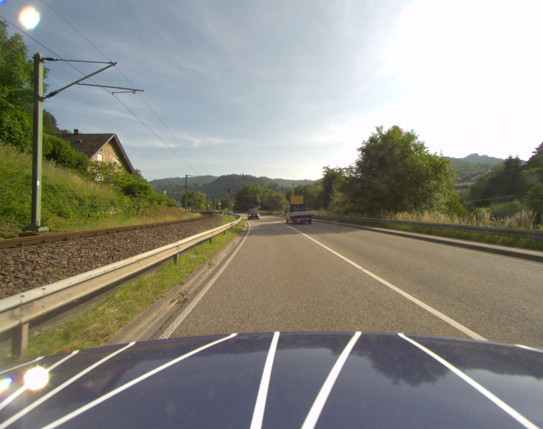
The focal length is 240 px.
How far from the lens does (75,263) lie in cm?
567

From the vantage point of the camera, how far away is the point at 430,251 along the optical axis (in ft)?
28.0

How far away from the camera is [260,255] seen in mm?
9100

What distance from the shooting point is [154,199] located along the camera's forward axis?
31.2 m

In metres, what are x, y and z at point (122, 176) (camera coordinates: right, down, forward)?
(-18.97, -4.88, 31.27)

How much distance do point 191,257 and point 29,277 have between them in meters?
3.98

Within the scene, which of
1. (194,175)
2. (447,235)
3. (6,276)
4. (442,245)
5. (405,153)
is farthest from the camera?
(194,175)

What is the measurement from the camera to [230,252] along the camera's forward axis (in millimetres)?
10258

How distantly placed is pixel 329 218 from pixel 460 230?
1913 centimetres

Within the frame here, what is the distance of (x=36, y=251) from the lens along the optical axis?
605 cm

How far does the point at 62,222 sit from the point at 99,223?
4255 millimetres

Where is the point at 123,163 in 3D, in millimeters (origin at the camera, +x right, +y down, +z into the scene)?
(-22187, -7691, 36760)

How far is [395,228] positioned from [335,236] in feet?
15.1

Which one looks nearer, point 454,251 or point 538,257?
point 538,257

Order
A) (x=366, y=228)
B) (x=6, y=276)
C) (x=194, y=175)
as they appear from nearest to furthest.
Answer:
(x=6, y=276) < (x=366, y=228) < (x=194, y=175)

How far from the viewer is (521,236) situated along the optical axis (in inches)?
311

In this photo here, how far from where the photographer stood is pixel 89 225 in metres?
17.1

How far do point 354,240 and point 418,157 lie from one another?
38.1 ft

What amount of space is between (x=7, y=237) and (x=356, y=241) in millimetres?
15435

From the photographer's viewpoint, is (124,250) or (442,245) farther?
(442,245)

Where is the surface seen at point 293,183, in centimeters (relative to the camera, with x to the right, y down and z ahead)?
(574, -778, 6067)

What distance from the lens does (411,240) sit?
36.5 feet

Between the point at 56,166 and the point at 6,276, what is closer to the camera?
the point at 6,276
